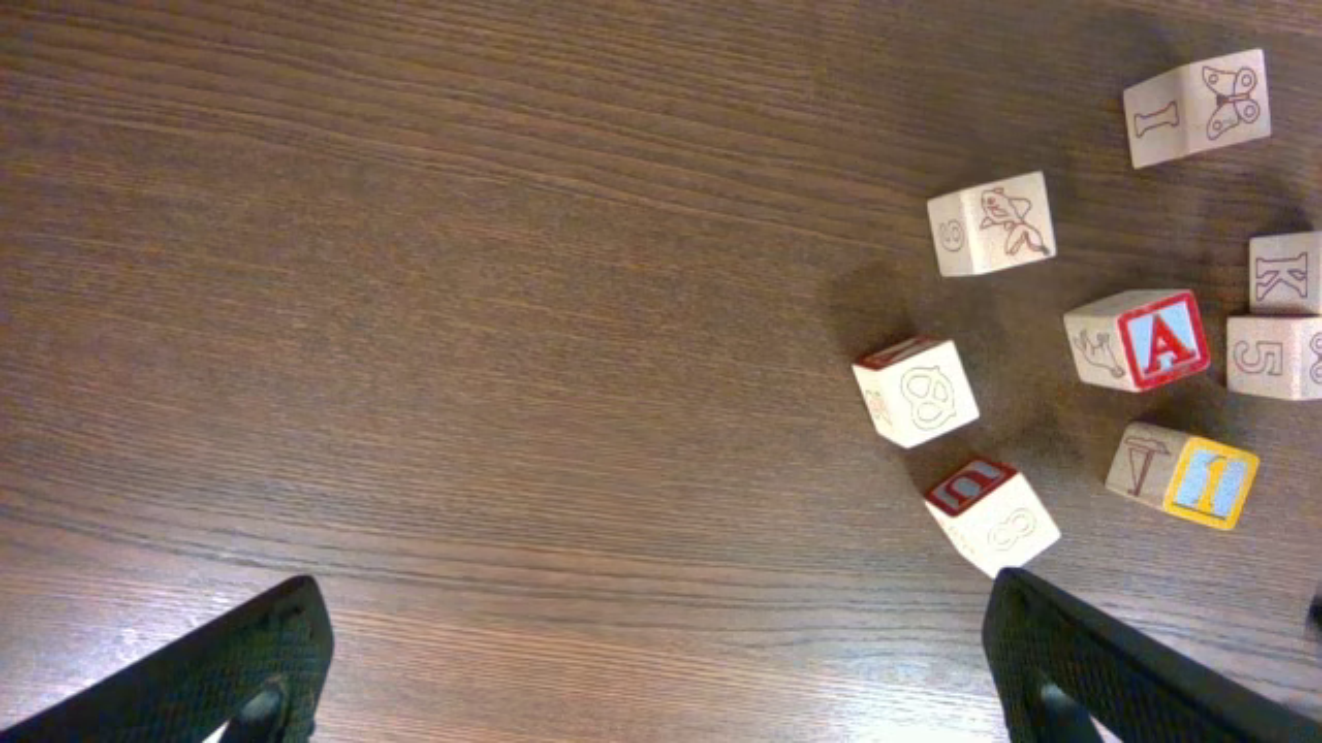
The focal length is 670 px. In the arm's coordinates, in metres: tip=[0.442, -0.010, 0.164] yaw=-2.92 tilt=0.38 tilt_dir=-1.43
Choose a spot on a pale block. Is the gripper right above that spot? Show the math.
Pale block: at (1283, 254)
Spot straight below the gripper: (646, 425)
Offset right in the image: about 0.240 m
Offset up in the image: about 0.069 m
Image right, in the arm's axes = (cos(yaw), sin(yaw)) = (cos(-2.92), sin(-2.92)) = (-0.976, -0.220)
Image up, in the arm's axes = (-sin(yaw), cos(yaw)) = (0.220, -0.976)
Move = offset right * image right + offset up * image up = 0.240 * (-0.976, -0.220) + 0.069 * (0.220, -0.976) = (-0.219, -0.120) m
Target = tip + move = (0.442, -0.010) + (-0.219, -0.120) = (0.223, -0.130) m
Distance to move = sqrt((-0.219)^2 + (-0.120)^2) = 0.250 m
Lined up (within 0.02 m)? 0.250 >= 0.02, so no
